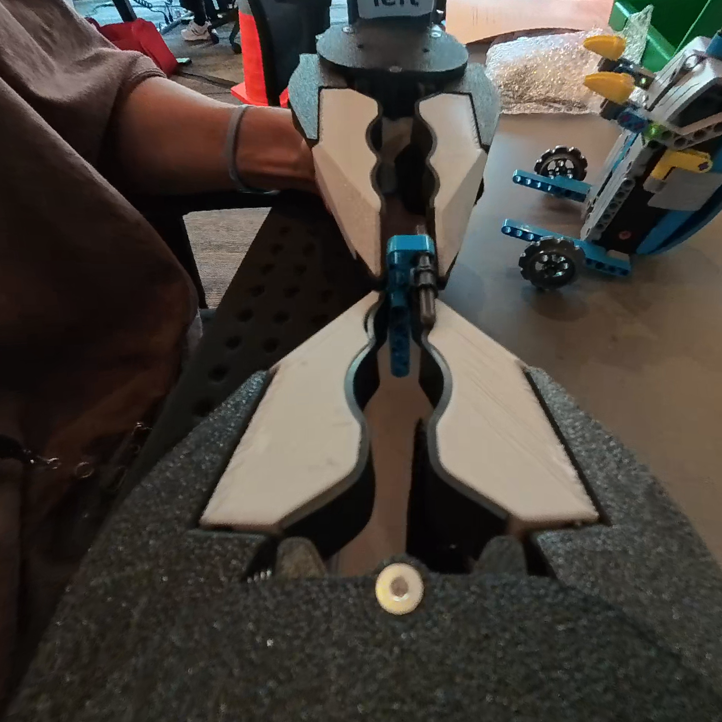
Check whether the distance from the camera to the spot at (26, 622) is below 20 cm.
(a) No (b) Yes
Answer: a
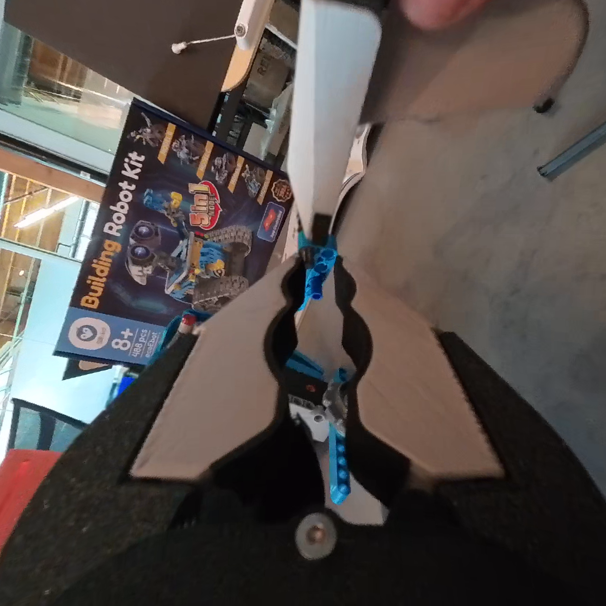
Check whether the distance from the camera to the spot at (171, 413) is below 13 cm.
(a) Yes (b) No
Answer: a
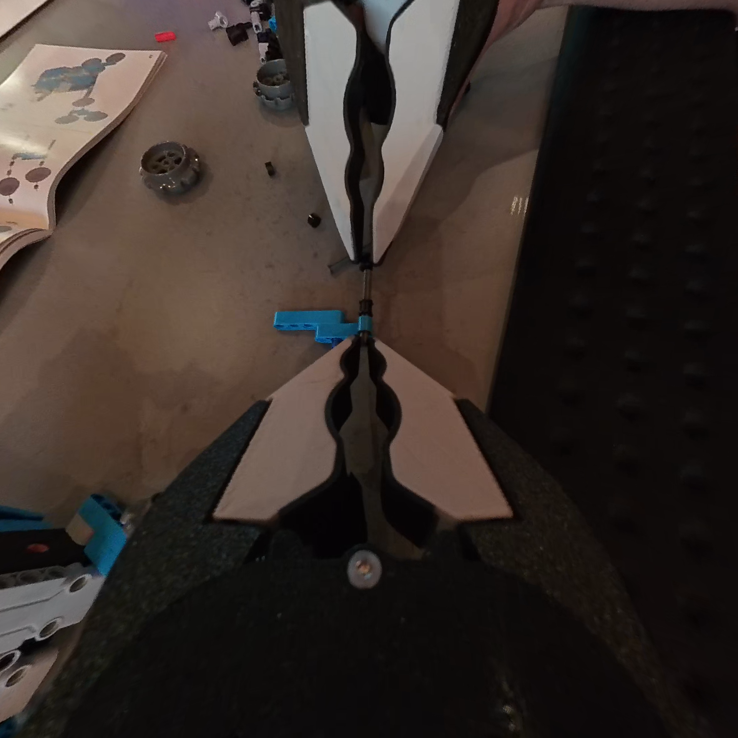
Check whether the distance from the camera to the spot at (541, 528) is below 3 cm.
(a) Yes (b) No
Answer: b
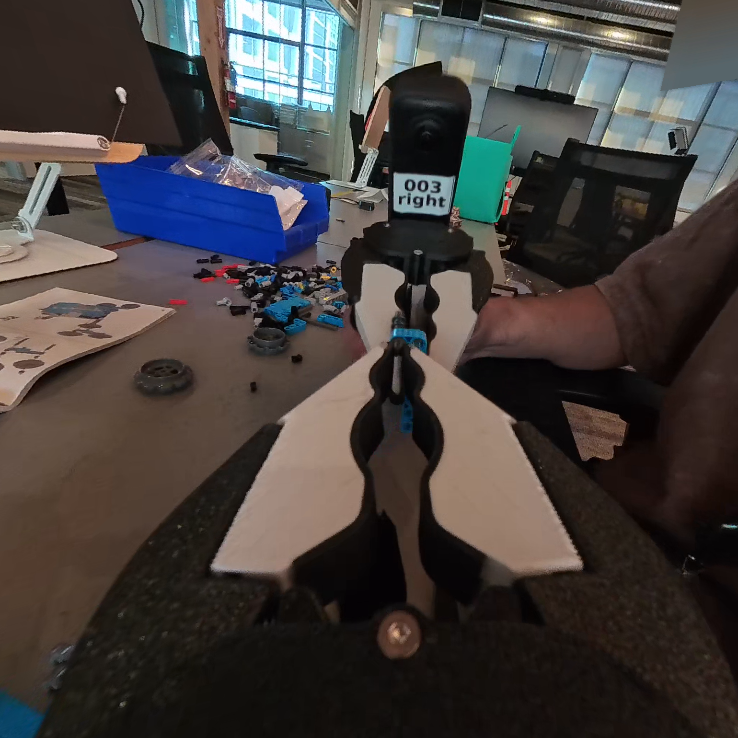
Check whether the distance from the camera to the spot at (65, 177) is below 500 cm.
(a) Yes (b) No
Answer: a
